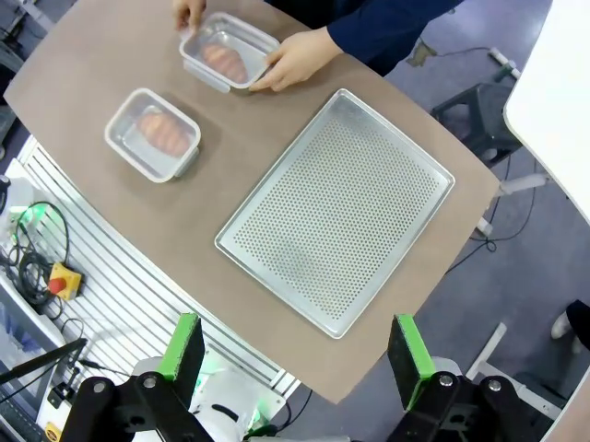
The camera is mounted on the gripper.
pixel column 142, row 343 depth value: 75 cm.
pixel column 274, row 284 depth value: 63 cm.
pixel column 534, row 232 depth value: 153 cm.
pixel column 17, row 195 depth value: 73 cm.
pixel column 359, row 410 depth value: 149 cm.
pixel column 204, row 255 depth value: 63 cm.
